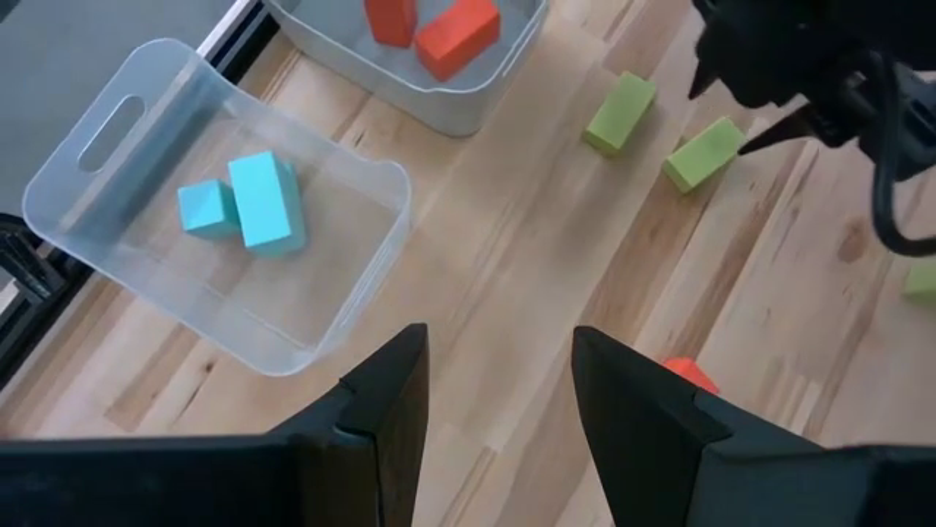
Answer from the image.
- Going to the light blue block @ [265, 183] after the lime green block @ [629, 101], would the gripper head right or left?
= left
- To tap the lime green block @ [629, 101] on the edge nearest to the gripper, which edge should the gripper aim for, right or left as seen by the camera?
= left
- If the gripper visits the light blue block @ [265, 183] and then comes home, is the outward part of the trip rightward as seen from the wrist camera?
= no
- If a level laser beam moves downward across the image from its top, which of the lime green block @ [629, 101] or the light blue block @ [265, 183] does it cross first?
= the lime green block
